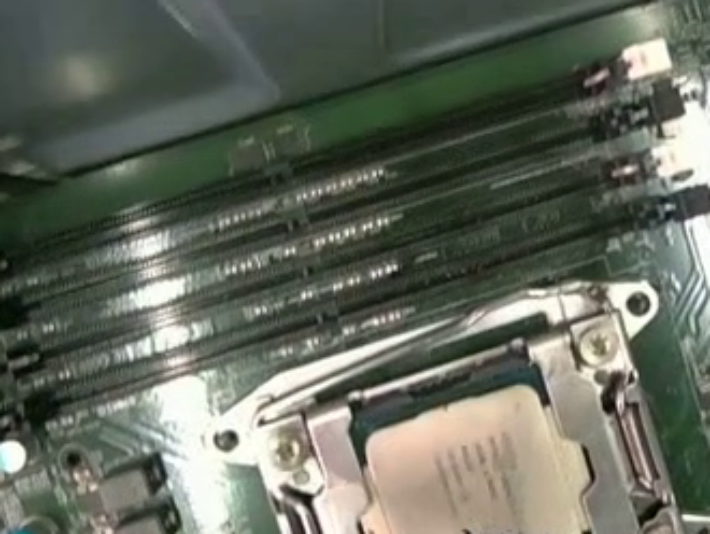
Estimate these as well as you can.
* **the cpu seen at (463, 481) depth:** 0.18 m
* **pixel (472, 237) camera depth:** 0.18 m
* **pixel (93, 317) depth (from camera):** 0.19 m
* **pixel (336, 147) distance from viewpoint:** 0.18 m
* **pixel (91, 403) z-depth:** 0.19 m
